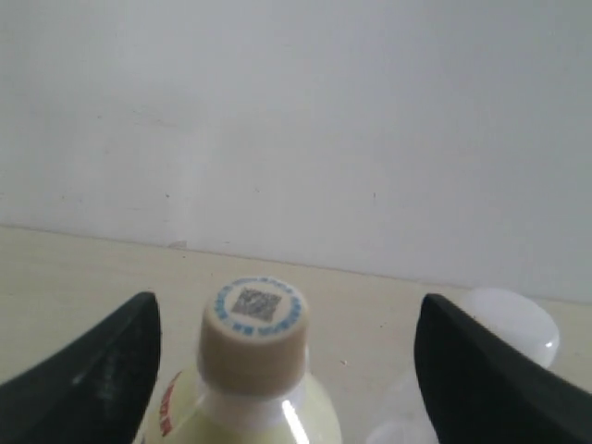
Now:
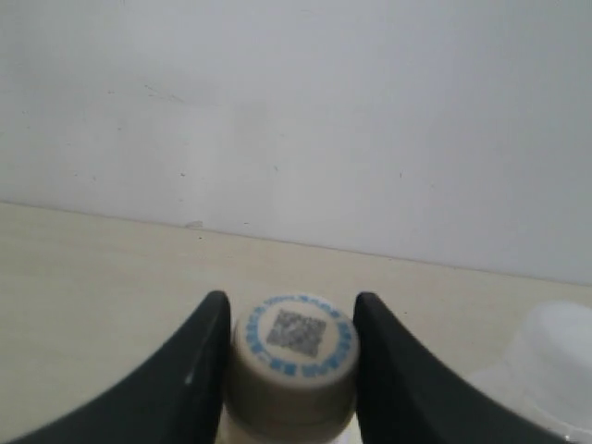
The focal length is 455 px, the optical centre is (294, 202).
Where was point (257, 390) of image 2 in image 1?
[226, 345]
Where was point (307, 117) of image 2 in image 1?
[286, 142]
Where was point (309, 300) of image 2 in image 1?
[269, 280]
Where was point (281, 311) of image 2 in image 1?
[245, 289]
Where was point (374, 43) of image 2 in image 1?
[346, 74]
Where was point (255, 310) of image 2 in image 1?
[224, 288]
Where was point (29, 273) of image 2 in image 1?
[15, 289]
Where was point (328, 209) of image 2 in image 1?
[307, 229]
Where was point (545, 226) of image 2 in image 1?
[509, 244]
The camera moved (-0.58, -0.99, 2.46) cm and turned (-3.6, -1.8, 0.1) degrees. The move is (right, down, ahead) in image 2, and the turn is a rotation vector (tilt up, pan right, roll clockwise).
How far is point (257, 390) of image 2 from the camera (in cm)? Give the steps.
Same point in image 1: (226, 345)
Lens distortion: small
With the camera's turn undone = (226, 345) rotated by (3.6, 1.8, -0.1) degrees = (242, 314)
Parallax in y = 314 - 390 = -76 px
Pixels from centre = 314 - 202 = 112 px
Depth = (focal length * move down - pixels from centre * move ahead) / parallax = (455 * (-0.99) - 112 * 2.46) / (-76) = (-450.45 - 275.52) / (-76) = -725.97 / (-76) = 9.6 cm
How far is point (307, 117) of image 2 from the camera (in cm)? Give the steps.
Same point in image 1: (286, 142)
Lens distortion: small
With the camera's turn undone = (286, 142) rotated by (3.6, 1.8, -0.1) degrees = (300, 113)
Parallax in x = 300 - 307 = -7 px, too small to triangulate
Depth: about 43.0 cm
